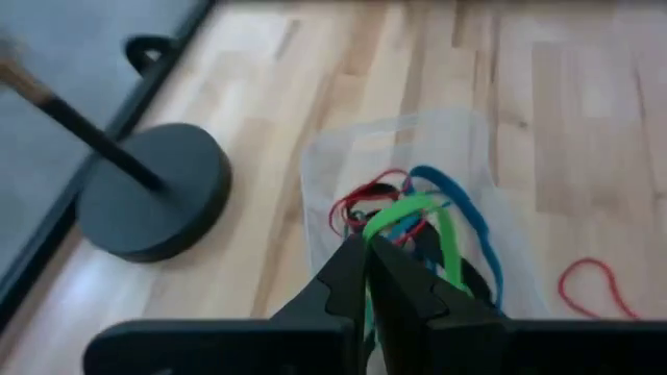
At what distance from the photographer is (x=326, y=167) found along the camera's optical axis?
0.342m

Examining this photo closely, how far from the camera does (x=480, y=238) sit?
10.63 inches

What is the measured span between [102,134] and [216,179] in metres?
0.098

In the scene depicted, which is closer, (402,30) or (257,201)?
(257,201)

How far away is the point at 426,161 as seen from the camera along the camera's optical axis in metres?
0.325

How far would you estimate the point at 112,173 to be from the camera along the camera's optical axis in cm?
34.8

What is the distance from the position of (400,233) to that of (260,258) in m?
0.132

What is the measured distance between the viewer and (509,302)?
25.4 cm

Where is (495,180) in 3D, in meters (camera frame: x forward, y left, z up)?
(0.304, -0.144, 0.009)

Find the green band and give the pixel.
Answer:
(417, 220)

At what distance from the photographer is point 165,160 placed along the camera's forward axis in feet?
1.133

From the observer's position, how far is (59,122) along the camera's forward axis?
0.245m

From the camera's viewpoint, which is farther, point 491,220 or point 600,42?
point 600,42

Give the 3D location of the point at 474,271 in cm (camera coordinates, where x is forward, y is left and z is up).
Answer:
(24.2, -10.0, -5.8)

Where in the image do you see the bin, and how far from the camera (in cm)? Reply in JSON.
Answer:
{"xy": [324, 181], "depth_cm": 33.3}

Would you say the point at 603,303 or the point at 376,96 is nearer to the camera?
the point at 603,303

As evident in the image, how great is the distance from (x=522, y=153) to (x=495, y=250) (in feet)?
0.334

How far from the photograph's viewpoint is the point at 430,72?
381 millimetres

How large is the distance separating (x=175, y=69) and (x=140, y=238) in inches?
10.44
